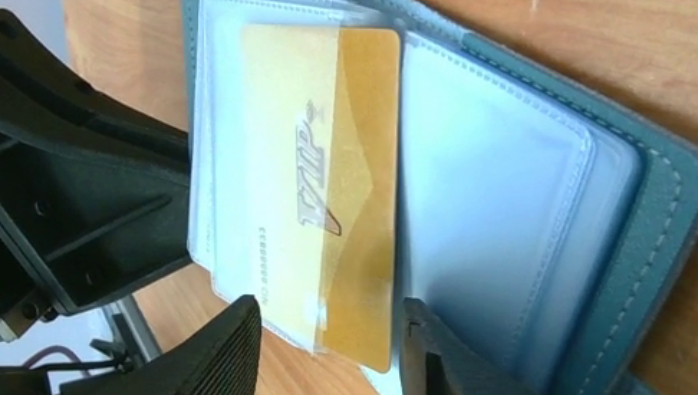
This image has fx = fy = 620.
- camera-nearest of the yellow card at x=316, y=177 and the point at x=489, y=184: the point at x=489, y=184
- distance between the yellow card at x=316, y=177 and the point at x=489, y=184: 1.9 inches
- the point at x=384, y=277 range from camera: 6.0 inches
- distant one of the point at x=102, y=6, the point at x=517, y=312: the point at x=102, y=6
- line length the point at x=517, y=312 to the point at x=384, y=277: 1.7 inches
